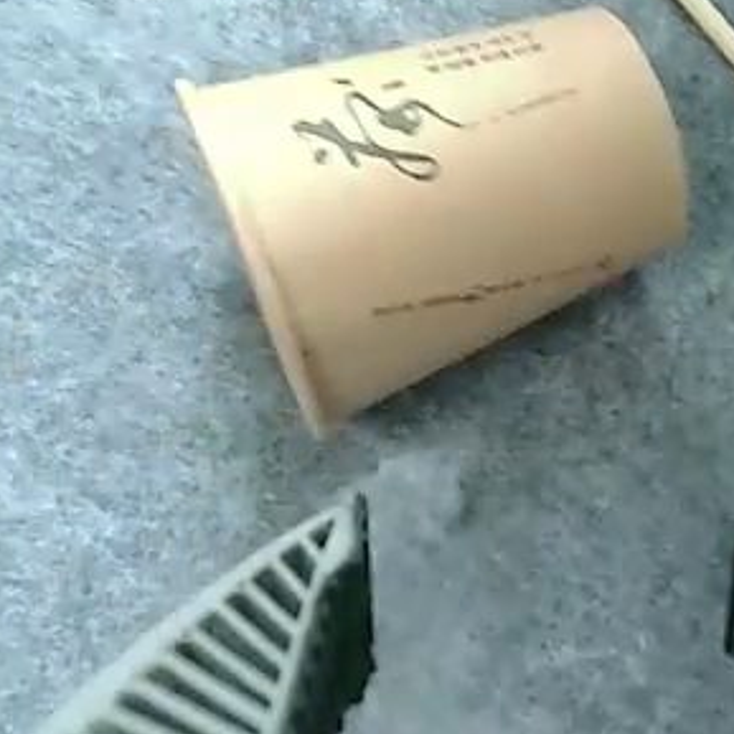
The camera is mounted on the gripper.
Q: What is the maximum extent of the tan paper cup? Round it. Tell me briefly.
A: 8 centimetres end to end.
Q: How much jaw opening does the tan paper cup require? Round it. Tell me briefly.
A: 5 centimetres or so.
